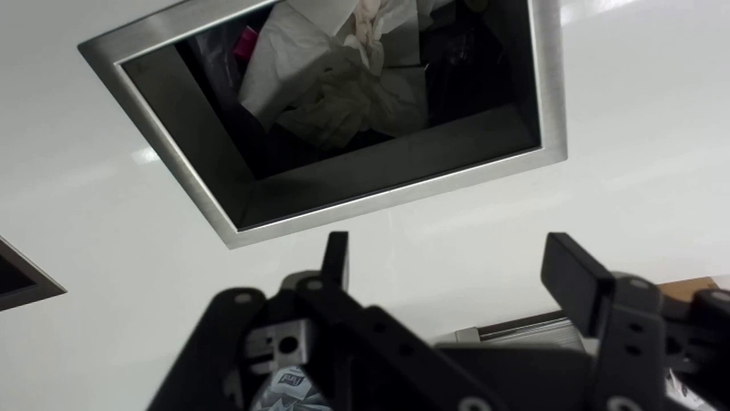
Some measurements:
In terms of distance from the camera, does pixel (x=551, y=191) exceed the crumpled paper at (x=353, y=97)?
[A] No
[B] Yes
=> [A] No
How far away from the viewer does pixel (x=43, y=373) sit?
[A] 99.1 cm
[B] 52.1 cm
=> [B] 52.1 cm
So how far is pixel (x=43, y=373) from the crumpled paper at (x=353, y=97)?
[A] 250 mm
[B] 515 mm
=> [B] 515 mm
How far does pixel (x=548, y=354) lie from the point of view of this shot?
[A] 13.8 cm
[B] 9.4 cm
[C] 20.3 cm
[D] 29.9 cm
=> [B] 9.4 cm
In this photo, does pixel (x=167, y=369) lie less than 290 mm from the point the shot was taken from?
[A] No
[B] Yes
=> [A] No
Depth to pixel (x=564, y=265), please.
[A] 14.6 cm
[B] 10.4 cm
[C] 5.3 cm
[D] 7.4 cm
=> [A] 14.6 cm
